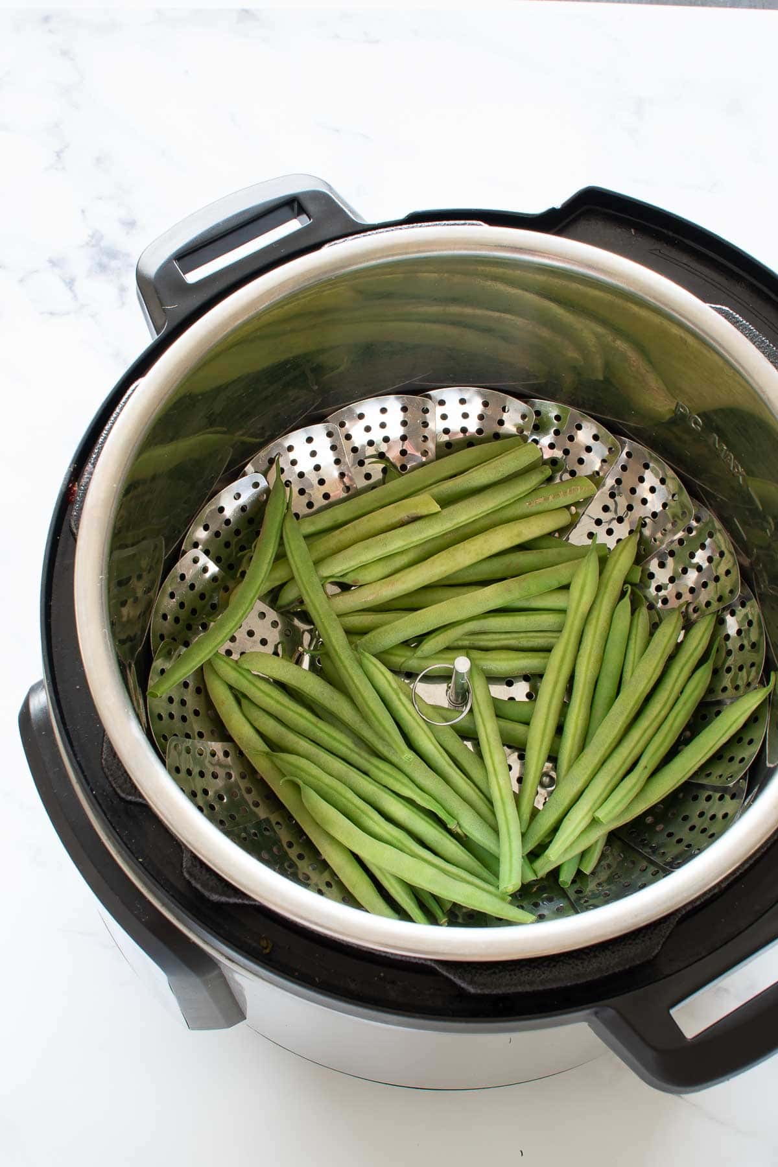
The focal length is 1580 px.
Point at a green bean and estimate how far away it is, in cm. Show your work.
Pixel: (557, 683)
Opposite edges: (522, 828), (592, 550)
Span in the image = √((592 − 522)² + (828 − 550)²) = 287 px
Real span ≈ 11.0 cm
Distance = focal length × real span / span in the image = 1580 × 11.0 / 287 = 60.6 cm
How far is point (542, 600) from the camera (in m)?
0.629
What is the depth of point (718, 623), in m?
0.628
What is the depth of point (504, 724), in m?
0.615
